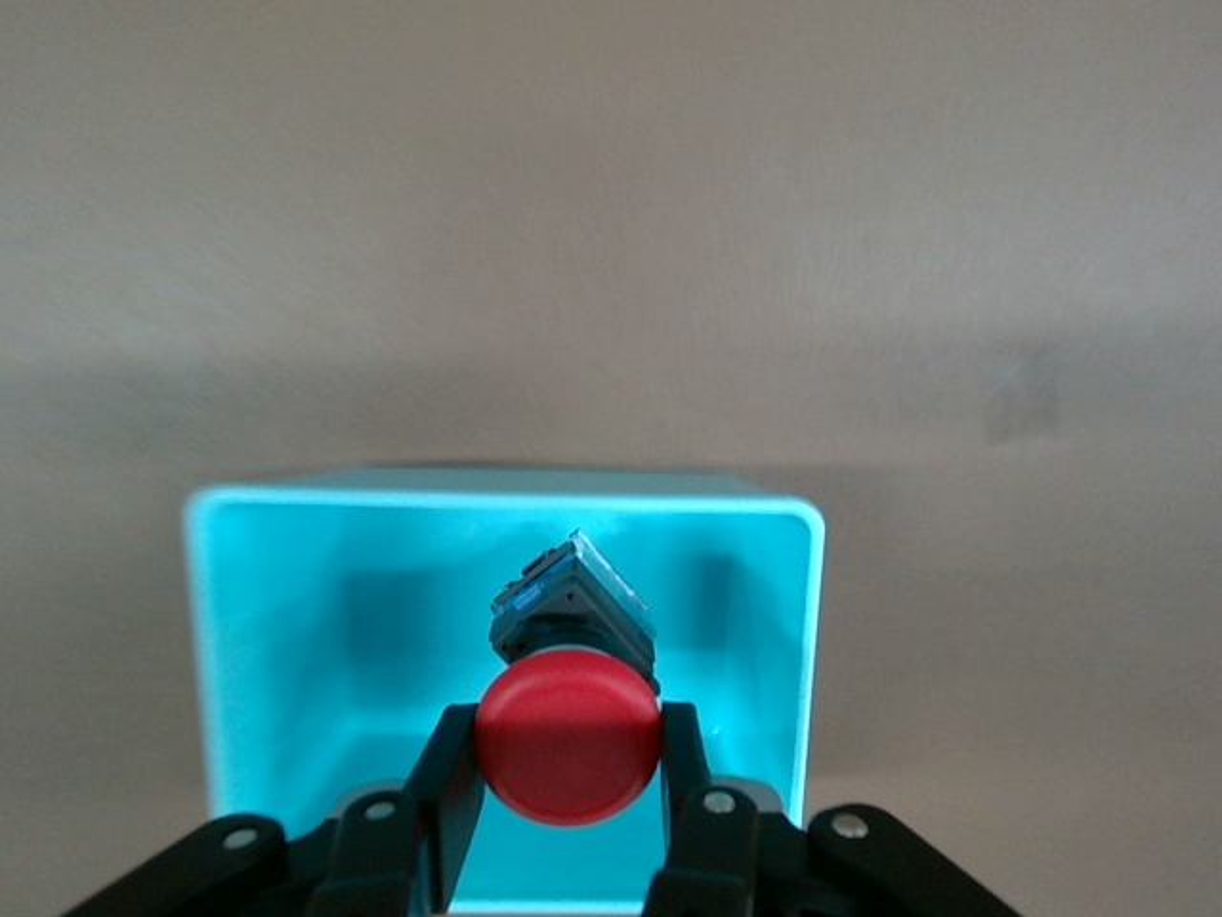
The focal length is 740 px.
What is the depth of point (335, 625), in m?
0.231
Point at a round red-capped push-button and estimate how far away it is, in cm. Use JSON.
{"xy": [566, 721], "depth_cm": 14.4}
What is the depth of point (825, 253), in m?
0.228
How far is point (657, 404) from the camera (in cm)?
23.4
